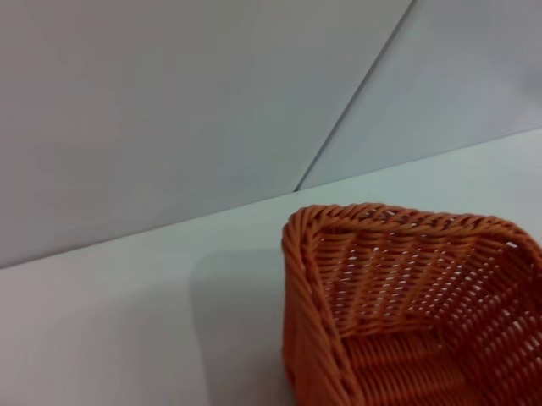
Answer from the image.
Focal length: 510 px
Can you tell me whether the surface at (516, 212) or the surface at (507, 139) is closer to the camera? That would be the surface at (516, 212).
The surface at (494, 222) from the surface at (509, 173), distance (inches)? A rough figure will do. roughly 11 in
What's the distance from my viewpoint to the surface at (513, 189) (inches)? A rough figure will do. Somewhere near 25 in.
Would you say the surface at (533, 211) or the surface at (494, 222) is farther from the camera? My answer is the surface at (533, 211).
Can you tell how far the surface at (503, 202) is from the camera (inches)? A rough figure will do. Estimated at 24 in.
